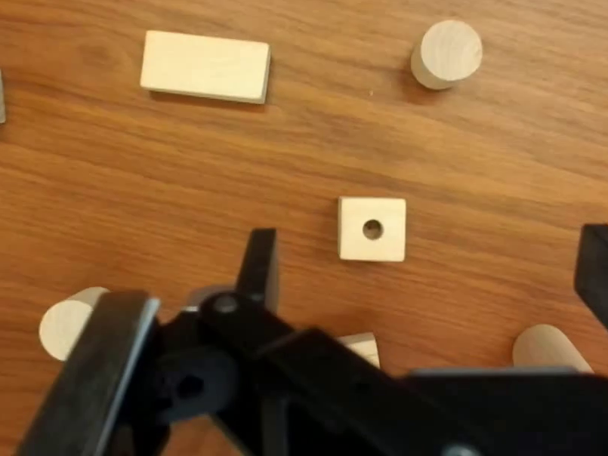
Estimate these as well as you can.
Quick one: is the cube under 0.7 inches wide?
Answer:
no
